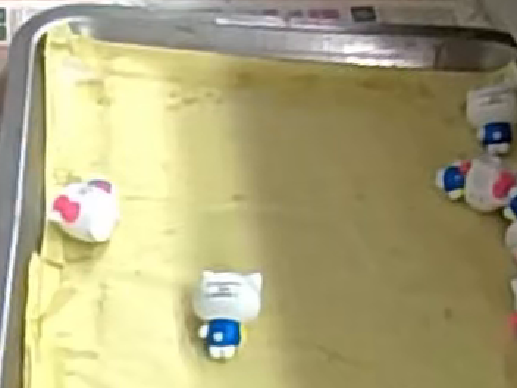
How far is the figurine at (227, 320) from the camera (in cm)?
42.7
